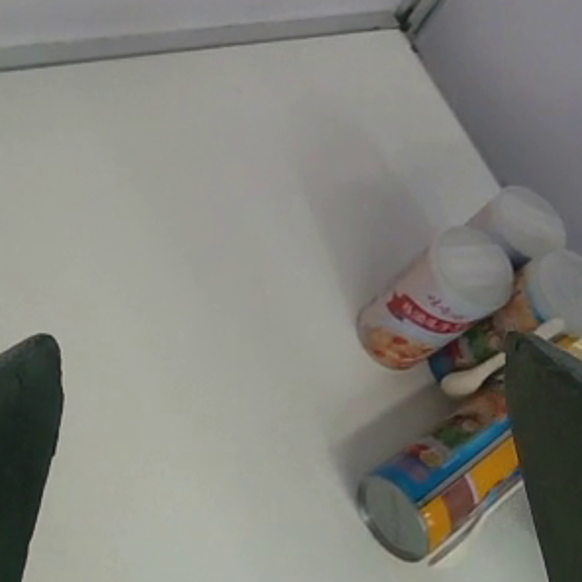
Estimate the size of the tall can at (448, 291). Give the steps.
True span ≈ 12.9 cm
Endpoints: (377, 359), (496, 246)
Span in pixels = √((496 − 377)² + (359 − 246)²) = 164 px
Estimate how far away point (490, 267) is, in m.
0.539
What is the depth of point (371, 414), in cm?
58.5
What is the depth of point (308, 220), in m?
0.653
